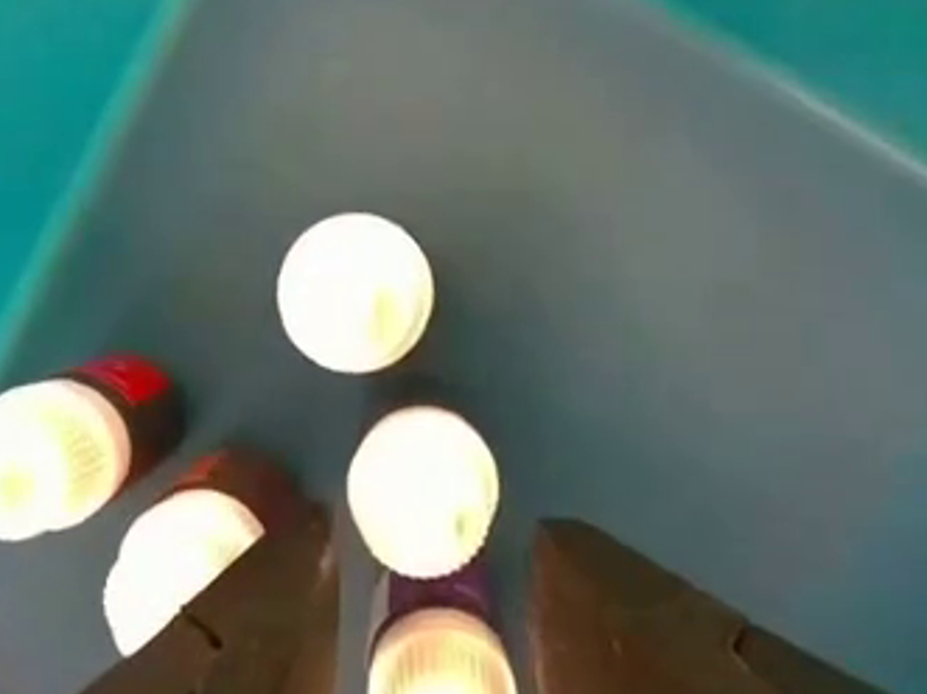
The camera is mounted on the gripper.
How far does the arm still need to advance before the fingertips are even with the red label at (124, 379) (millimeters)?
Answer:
19 millimeters
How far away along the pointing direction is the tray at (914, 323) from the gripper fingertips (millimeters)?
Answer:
30 millimeters
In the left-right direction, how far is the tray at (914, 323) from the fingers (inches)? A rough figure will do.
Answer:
Right by 3 inches
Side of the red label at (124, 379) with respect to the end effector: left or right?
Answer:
Left
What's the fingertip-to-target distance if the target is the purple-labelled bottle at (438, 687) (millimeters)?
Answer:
17 millimeters
